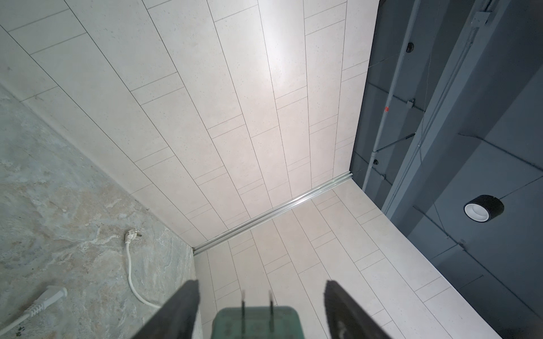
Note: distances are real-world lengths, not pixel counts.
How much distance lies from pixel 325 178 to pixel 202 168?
0.631m

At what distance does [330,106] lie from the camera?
748 mm

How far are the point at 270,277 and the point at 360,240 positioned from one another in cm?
43.4

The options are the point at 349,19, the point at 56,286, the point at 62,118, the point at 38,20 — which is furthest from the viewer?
the point at 349,19

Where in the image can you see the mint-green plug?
(256, 321)

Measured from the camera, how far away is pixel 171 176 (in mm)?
679

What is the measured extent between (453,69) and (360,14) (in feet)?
6.943

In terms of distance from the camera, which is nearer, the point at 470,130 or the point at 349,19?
the point at 349,19

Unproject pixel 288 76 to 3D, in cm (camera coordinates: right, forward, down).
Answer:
(8.1, 61.7, -30.8)

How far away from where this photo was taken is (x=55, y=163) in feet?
1.355

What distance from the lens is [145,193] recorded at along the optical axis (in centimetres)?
67.8

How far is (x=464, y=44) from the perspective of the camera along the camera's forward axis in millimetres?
1756

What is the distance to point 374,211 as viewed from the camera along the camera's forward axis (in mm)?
918

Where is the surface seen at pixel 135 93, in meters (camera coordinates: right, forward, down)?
(-0.340, 0.503, -0.210)

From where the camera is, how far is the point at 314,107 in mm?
721

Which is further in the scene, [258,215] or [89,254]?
[258,215]

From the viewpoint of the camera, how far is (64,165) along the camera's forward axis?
1.421 feet

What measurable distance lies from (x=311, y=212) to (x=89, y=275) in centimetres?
84.8
